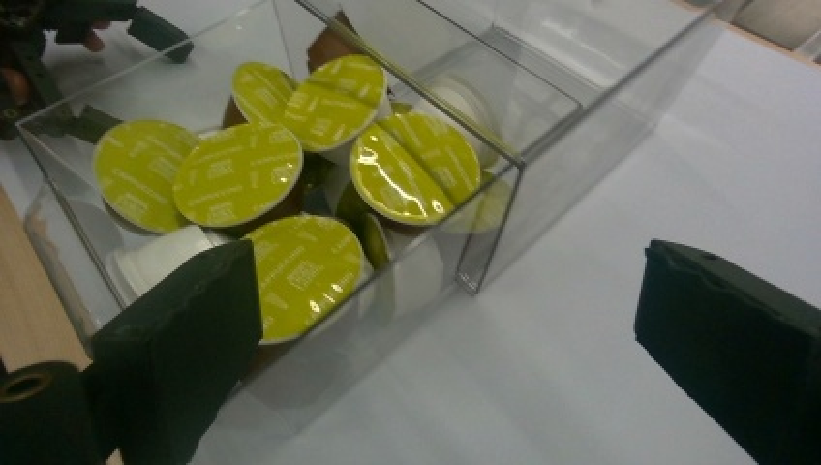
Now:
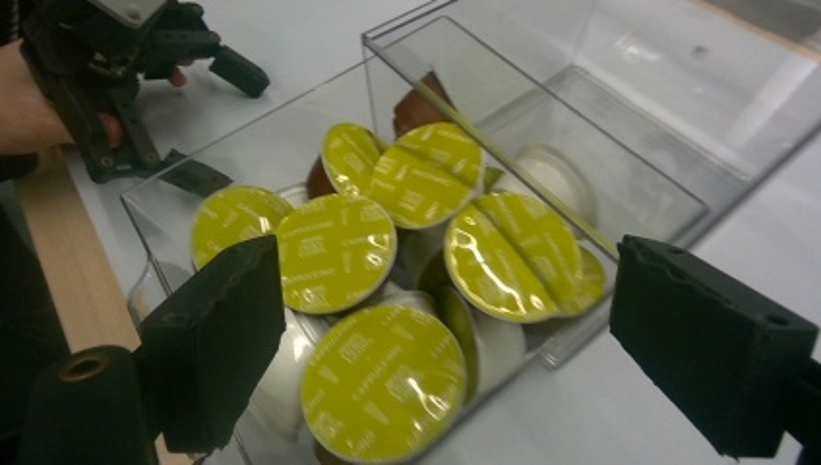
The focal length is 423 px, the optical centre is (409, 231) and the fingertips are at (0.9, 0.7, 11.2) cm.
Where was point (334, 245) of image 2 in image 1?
[242, 165]
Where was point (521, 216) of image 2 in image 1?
[424, 133]
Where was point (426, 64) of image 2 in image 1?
[335, 3]
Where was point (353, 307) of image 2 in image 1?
[259, 218]
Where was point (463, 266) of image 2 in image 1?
[368, 178]
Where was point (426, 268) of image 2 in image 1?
[342, 196]
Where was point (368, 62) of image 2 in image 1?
[277, 0]
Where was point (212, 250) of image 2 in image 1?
[117, 177]
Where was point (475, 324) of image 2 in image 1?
[387, 242]
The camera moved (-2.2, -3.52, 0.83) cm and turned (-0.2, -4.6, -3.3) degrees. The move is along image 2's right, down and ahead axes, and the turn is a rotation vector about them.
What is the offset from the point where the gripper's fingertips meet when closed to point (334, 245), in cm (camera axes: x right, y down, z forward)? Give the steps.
Same point in image 1: (242, 165)
Lens distortion: small
With the camera's turn undone = (242, 165) rotated by (0.2, 4.6, 3.3) degrees = (284, 157)
Shift in y = 157 - 245 = -88 px
Pixels from centre = 157 - 231 = -74 px
Depth = (focal length · move down - pixels from centre · move ahead) / shift = (423 · (-3.52) - (-74) · 0.83) / (-88) = (-1488.96 - (-61.42)) / (-88) = -1427.54 / (-88) = 16.2 cm
Right of the camera = (x - centre x) · depth / focal length = (334 - 409) · 16.2 / 423 = -2.9 cm
Down from the camera = (y - centre y) · depth / focal length = (245 - 231) · 16.2 / 423 = 0.5 cm
Offset = (right, down, depth) - fingertips = (-2.9, 0.5, 16.2) - (0.9, 0.7, 11.2) = (-3.8, -0.2, 5.0) cm
Is that point where the fingertips would close? no
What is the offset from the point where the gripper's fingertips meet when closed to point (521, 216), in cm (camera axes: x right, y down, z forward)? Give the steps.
Same point in image 1: (424, 133)
Lens distortion: small
With the camera's turn undone = (424, 133) rotated by (0.2, 4.6, 3.3) degrees = (464, 133)
Shift in y = 133 - 216 = -83 px
Pixels from centre = 133 - 231 = -98 px
Depth = (focal length · move down - pixels from centre · move ahead) / shift = (423 · (-3.52) - (-98) · 0.83) / (-83) = (-1488.96 - (-81.34)) / (-83) = -1407.62 / (-83) = 17.0 cm
Right of the camera = (x - centre x) · depth / focal length = (521 - 409) · 17.0 / 423 = 4.5 cm
Down from the camera = (y - centre y) · depth / focal length = (216 - 231) · 17.0 / 423 = -0.6 cm
Offset = (right, down, depth) - fingertips = (4.5, -0.6, 17.0) - (0.9, 0.7, 11.2) = (3.6, -1.3, 5.8) cm
Is that point where the fingertips would close? no
